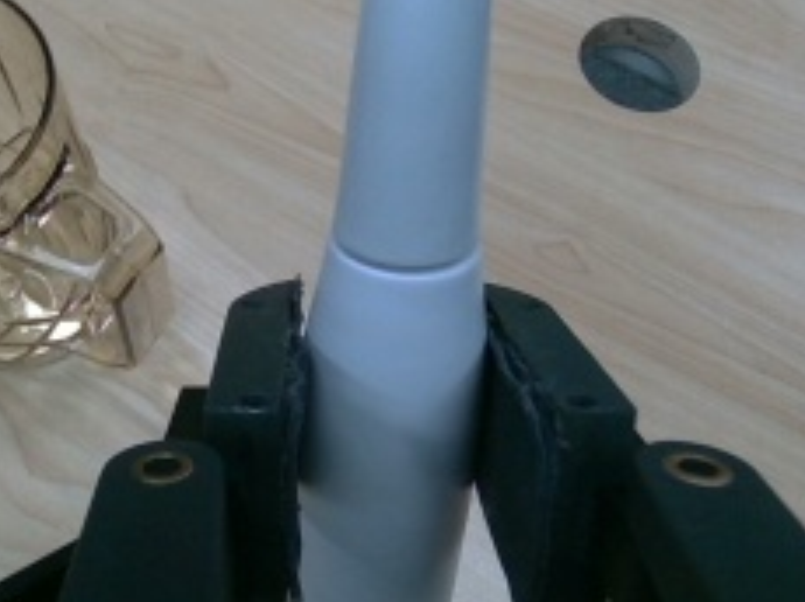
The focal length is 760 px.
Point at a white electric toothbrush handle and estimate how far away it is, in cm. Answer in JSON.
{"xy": [397, 369], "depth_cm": 8.5}
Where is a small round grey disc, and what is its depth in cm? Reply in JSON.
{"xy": [638, 64], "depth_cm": 31.7}
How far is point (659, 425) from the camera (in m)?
0.252
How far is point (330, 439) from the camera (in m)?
0.091
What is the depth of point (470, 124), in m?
0.079
